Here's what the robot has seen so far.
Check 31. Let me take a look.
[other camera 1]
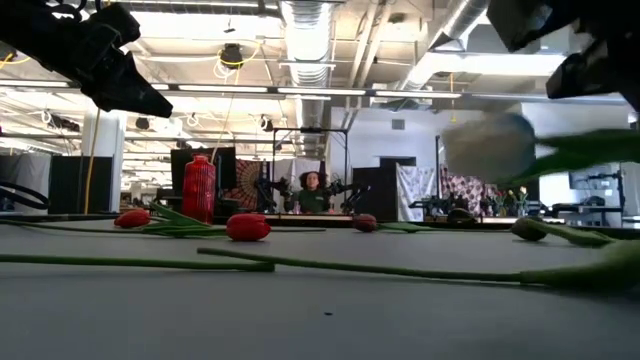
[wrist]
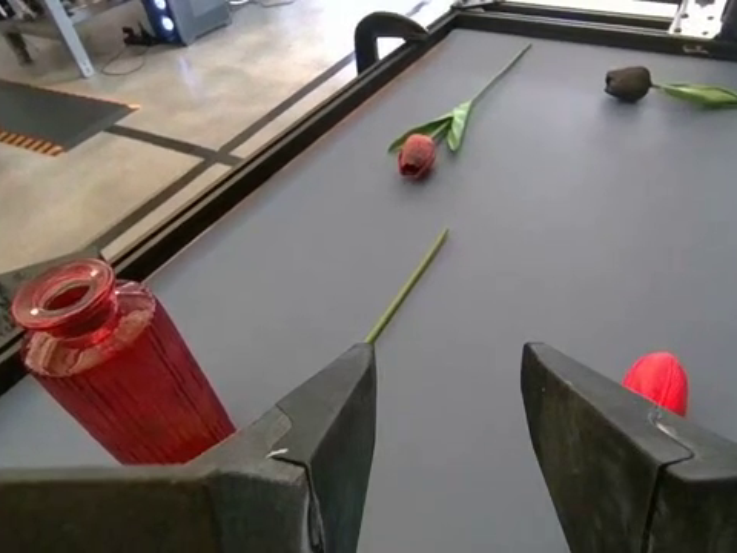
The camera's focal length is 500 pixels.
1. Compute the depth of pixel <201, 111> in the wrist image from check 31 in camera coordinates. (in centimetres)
253.2
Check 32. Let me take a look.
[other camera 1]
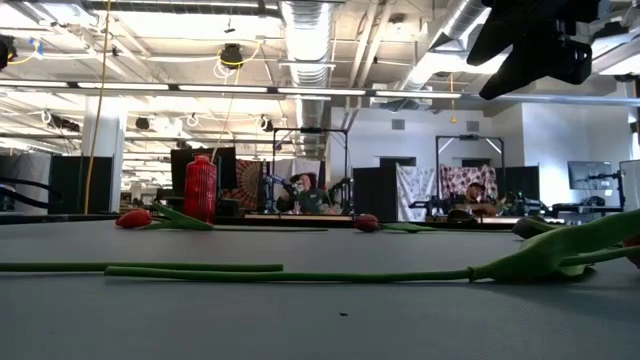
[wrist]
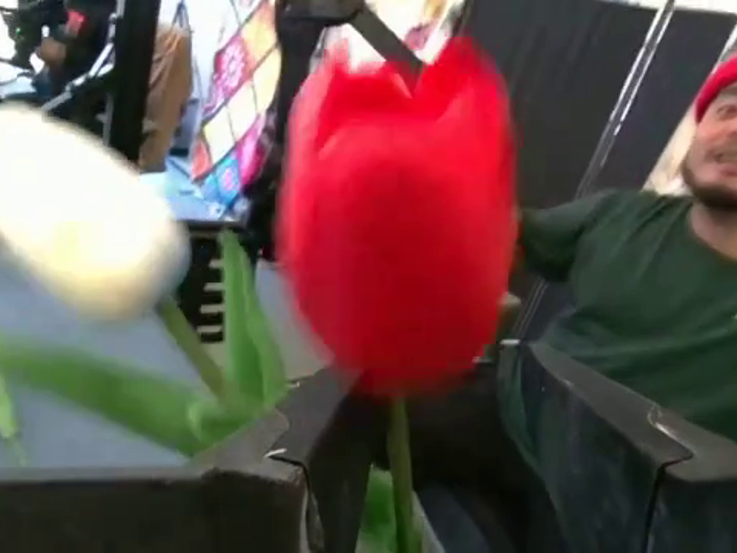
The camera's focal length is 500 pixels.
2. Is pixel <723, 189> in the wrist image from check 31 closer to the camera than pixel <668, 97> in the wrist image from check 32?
Yep
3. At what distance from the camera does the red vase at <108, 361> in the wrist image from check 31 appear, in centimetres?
19.9
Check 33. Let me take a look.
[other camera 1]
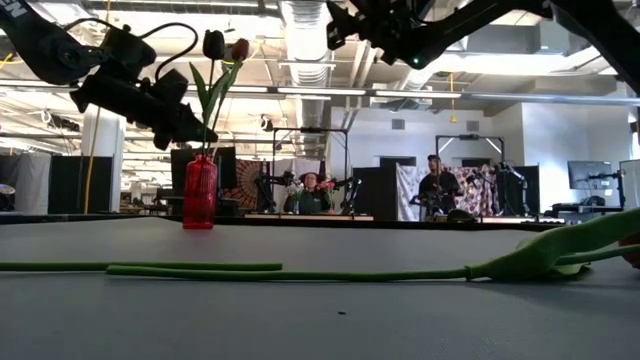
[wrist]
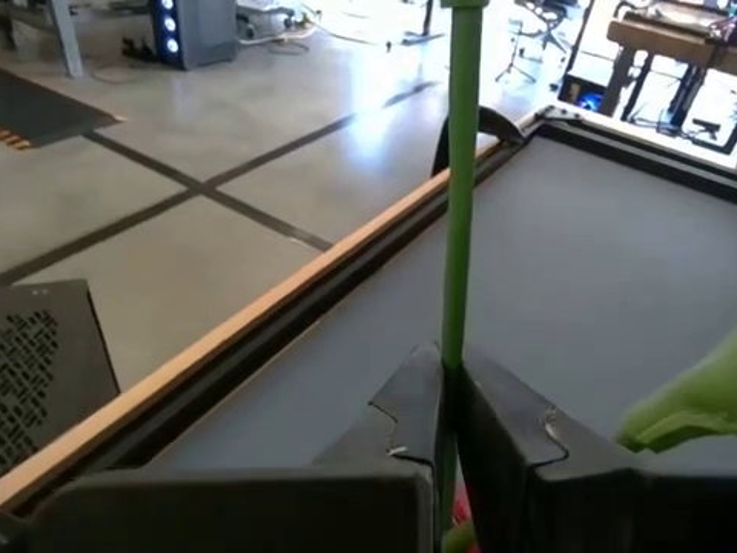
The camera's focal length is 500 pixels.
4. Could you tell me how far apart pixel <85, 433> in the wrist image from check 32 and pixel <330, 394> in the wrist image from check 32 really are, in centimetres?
41.0
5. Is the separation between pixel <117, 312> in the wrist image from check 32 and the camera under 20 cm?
Yep
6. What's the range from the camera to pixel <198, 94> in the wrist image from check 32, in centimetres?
372.8
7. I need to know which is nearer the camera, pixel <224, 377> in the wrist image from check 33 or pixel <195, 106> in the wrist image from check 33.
pixel <224, 377> in the wrist image from check 33
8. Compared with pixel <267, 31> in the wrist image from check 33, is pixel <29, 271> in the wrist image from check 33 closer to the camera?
Yep
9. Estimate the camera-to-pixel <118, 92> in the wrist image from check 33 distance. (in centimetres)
277.1
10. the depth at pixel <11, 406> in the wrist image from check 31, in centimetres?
32.2
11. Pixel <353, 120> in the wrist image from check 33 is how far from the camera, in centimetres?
290.7
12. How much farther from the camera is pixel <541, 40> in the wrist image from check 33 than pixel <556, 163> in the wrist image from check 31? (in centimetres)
380.8
